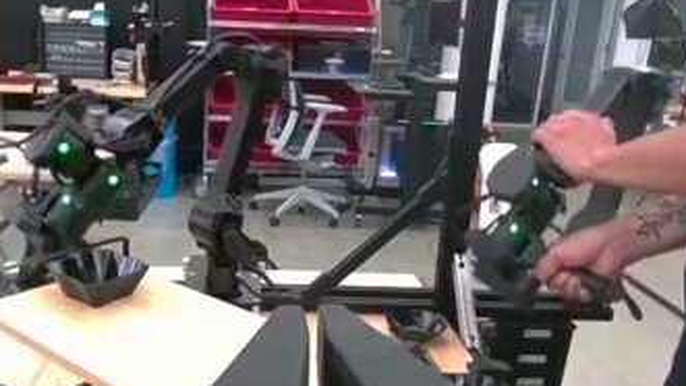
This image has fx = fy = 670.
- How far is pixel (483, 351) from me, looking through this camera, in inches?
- ~42.0 in
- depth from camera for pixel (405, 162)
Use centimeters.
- ~434.7 cm
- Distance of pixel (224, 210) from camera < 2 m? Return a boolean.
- True
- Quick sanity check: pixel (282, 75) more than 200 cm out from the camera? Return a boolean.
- False
